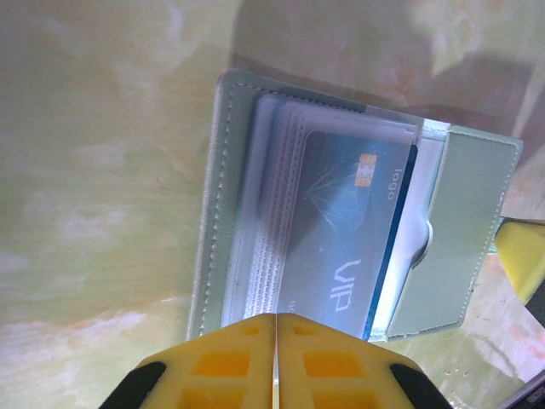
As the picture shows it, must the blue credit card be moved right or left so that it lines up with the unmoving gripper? left
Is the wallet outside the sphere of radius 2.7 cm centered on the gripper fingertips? yes
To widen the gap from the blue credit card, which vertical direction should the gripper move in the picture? down
